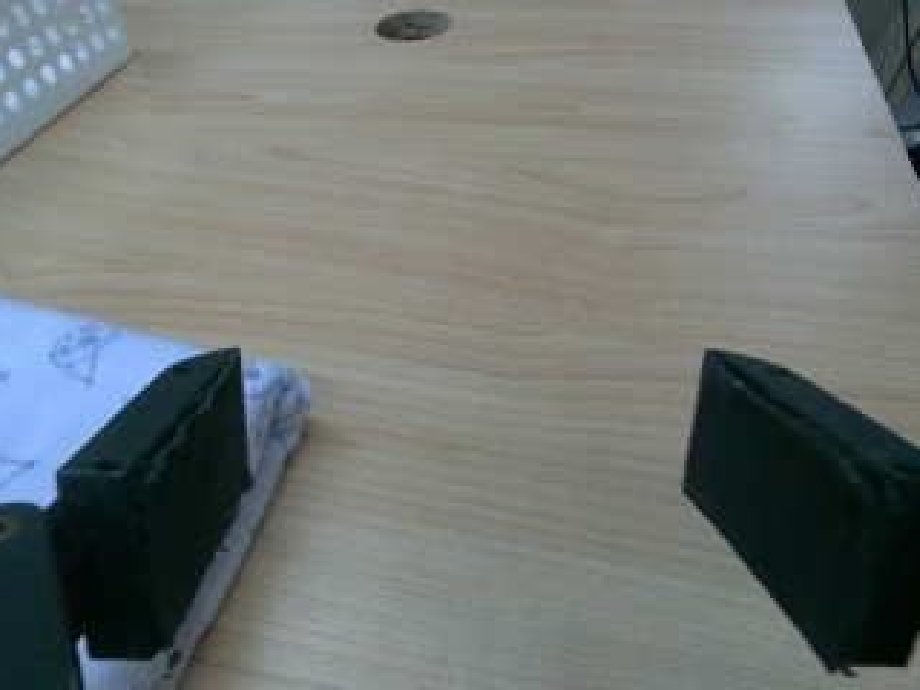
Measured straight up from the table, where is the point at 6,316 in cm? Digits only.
2.3
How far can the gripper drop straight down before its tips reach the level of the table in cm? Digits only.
6.6
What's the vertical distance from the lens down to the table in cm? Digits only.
15.4
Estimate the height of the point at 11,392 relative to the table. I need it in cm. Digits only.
2.3
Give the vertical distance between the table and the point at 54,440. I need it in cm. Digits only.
2.3
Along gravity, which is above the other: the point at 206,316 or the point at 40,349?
point at 40,349
